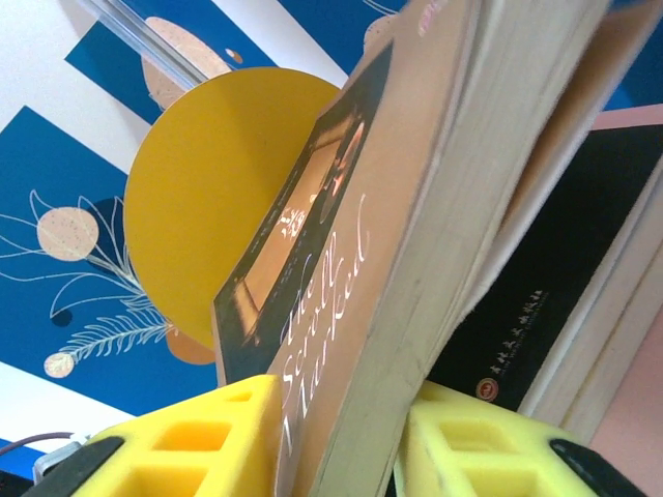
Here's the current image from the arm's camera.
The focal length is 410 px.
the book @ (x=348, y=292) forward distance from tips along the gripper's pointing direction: 1.1 cm
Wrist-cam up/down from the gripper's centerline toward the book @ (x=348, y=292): up
